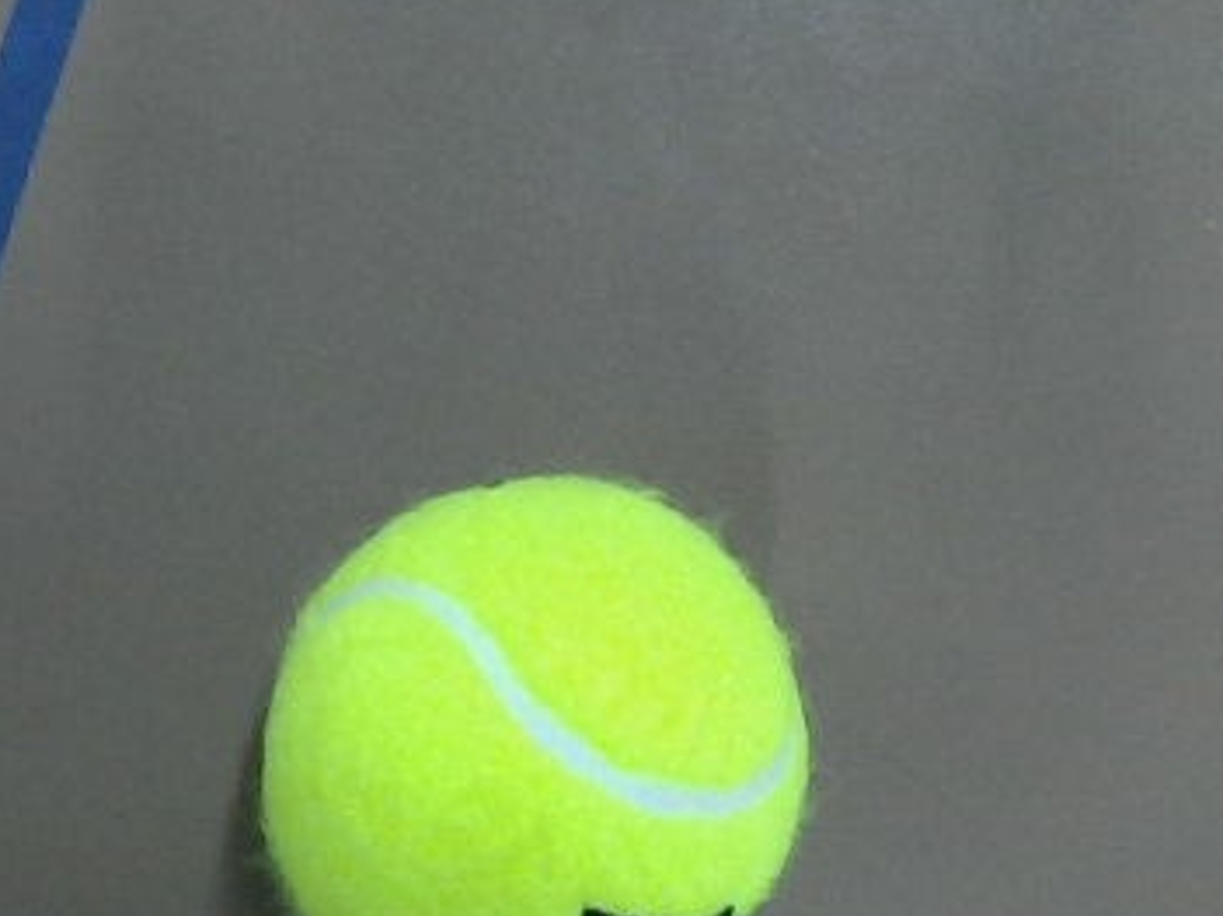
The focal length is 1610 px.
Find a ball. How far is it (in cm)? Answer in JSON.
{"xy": [531, 785], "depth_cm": 17.5}
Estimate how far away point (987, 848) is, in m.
0.240
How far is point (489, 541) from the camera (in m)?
0.193
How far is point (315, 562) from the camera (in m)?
0.238
